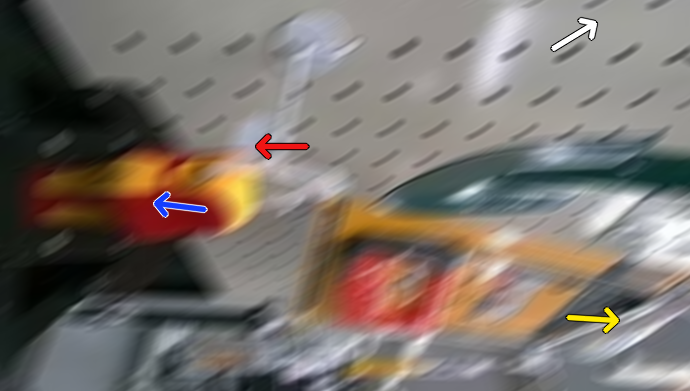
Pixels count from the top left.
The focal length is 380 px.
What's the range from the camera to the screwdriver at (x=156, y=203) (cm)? 11.6
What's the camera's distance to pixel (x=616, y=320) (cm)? 29.0
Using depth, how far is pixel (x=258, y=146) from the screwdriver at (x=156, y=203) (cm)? 4.3
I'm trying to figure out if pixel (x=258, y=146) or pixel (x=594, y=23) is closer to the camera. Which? pixel (x=258, y=146)
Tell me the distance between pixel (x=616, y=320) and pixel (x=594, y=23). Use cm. 22.8
